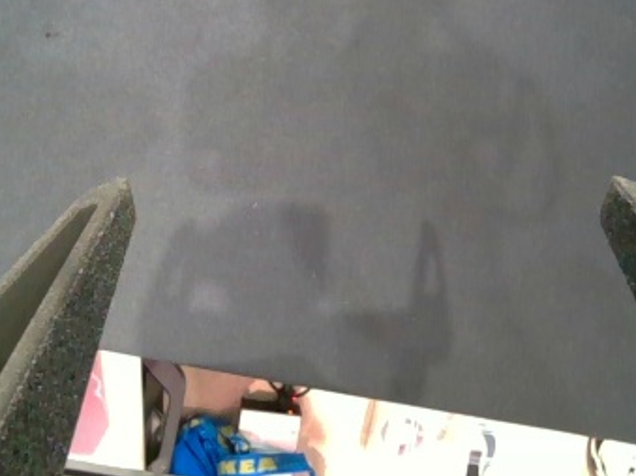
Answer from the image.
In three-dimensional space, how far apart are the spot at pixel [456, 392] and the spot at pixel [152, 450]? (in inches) 29.2 in
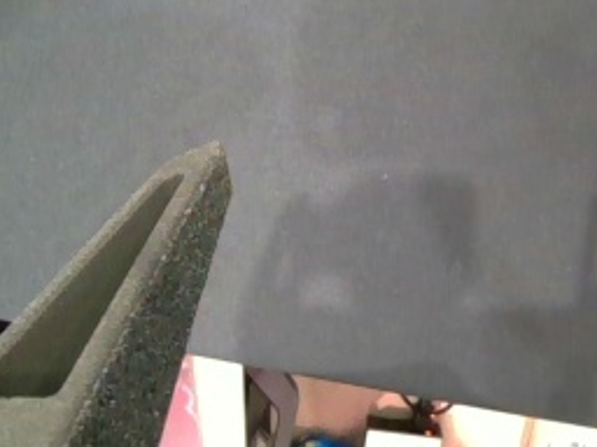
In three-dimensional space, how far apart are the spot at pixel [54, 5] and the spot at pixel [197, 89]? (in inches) 2.1 in
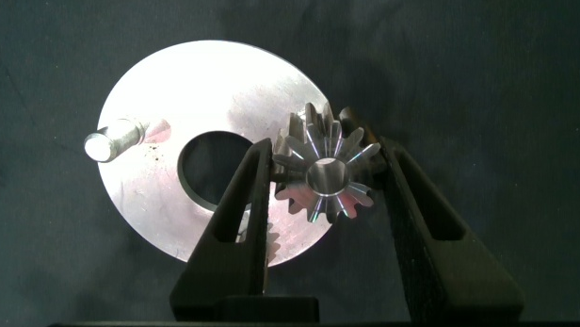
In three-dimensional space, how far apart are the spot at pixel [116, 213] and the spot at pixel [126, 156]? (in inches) 1.9 in
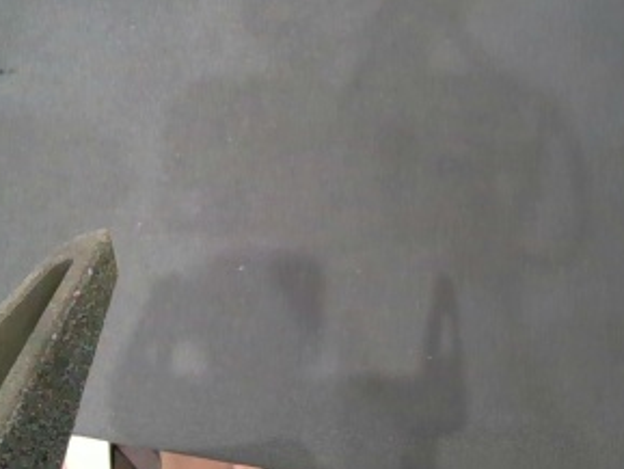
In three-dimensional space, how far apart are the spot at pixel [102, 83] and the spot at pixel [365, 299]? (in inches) 4.9 in
